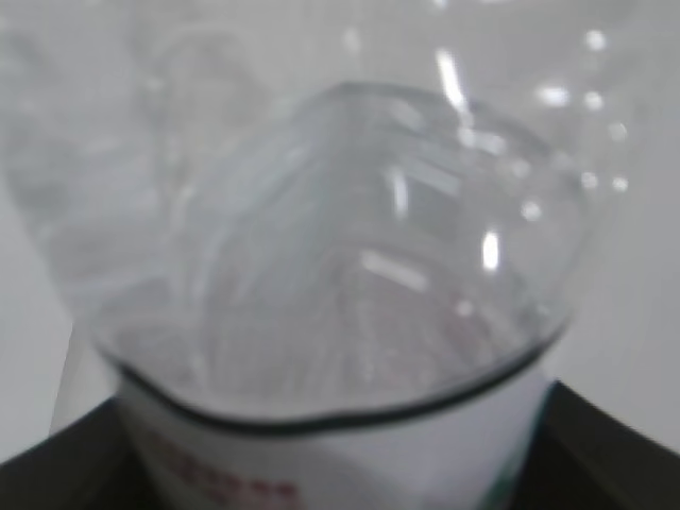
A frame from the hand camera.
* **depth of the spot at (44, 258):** 37 centimeters
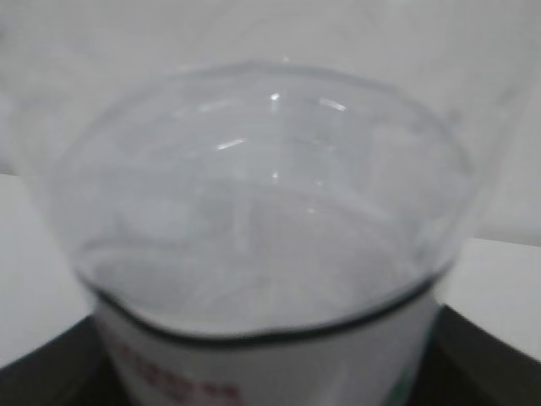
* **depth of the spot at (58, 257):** 30 centimeters
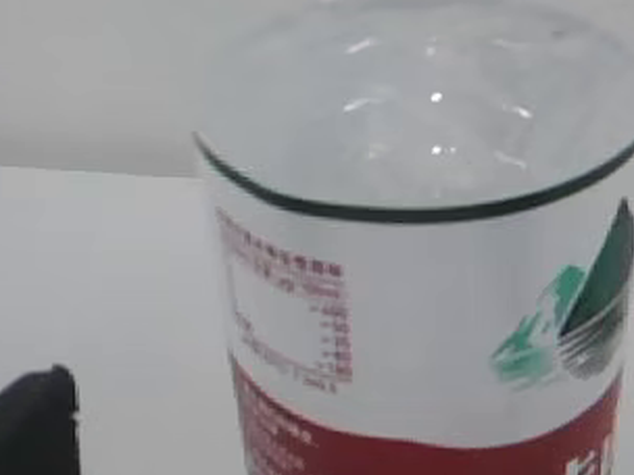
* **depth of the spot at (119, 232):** 34 centimeters
